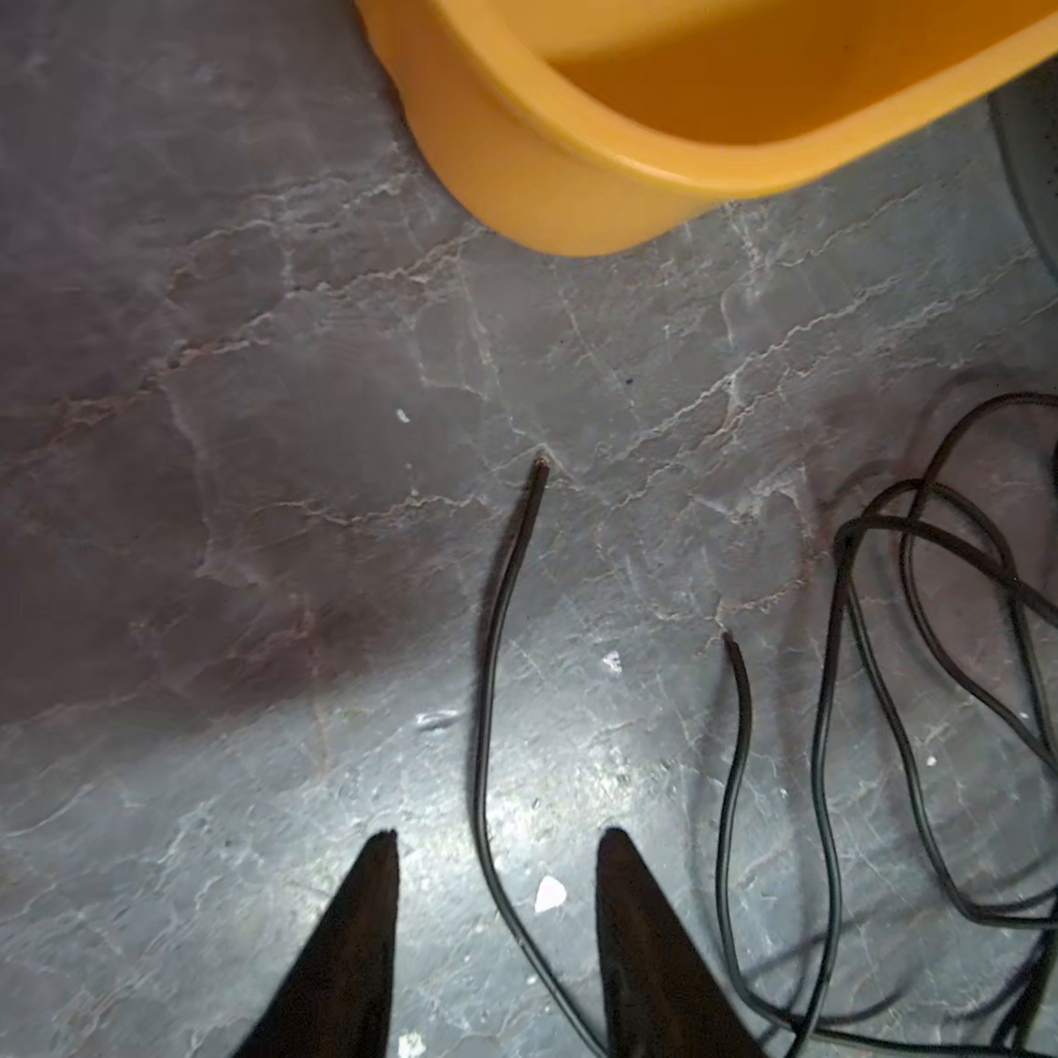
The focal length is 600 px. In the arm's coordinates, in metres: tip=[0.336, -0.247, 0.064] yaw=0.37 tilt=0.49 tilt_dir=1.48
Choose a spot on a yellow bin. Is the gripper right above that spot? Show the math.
Yellow bin: at (594, 115)
Where the gripper would land: (439, 737)
Gap right in the picture: about 0.011 m
Gap up in the picture: about 0.103 m
Picture right, in the arm's axes = (cos(yaw), sin(yaw)) = (cos(0.37), sin(0.37)) = (0.932, 0.362)
Picture up, in the arm's axes = (-sin(yaw), cos(yaw)) = (-0.362, 0.932)
Move = gap right * picture right + gap up * picture up = 0.011 * (0.932, 0.362) + 0.103 * (-0.362, 0.932) = (-0.027, 0.100) m
Target = tip + move = (0.336, -0.247) + (-0.027, 0.100) = (0.309, -0.147) m
Length of the move = sqrt((-0.027)^2 + 0.100^2) = 0.104 m
Lined up (within 0.02 m)? 0.104 >= 0.02, so no
